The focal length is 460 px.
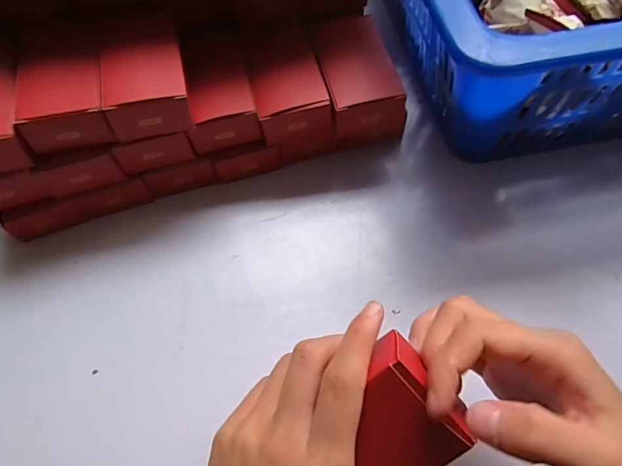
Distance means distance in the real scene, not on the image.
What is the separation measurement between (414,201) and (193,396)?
210 mm

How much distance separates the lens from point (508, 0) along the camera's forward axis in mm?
340

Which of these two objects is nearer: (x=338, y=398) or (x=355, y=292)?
(x=338, y=398)

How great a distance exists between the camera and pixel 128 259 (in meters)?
0.335

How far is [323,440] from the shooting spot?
0.187 metres

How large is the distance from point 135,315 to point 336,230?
0.504ft

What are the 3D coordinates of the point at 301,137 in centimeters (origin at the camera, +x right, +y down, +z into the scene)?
(-0.7, -7.1, 34.0)

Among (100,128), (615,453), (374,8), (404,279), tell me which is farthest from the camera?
(374,8)

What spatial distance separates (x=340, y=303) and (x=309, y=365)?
11.3 centimetres

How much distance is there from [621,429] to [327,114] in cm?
24.3

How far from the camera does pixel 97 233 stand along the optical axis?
1.138 ft

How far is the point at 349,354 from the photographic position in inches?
7.71

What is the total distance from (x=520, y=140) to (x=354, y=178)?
126 mm

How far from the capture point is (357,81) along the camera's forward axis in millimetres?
328

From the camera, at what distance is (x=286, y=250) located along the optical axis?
0.333m

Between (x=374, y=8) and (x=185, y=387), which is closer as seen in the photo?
(x=185, y=387)

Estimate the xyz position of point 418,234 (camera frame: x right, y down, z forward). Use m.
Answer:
(0.079, 0.001, 0.337)

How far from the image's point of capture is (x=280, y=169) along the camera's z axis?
1.214 ft

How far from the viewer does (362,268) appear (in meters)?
0.323

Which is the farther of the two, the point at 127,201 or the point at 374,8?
the point at 374,8

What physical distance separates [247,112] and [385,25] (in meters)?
0.189

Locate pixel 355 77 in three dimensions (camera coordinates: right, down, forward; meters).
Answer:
(0.032, -0.113, 0.330)

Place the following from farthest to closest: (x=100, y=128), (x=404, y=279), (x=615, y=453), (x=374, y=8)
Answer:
(x=374, y=8) → (x=404, y=279) → (x=100, y=128) → (x=615, y=453)
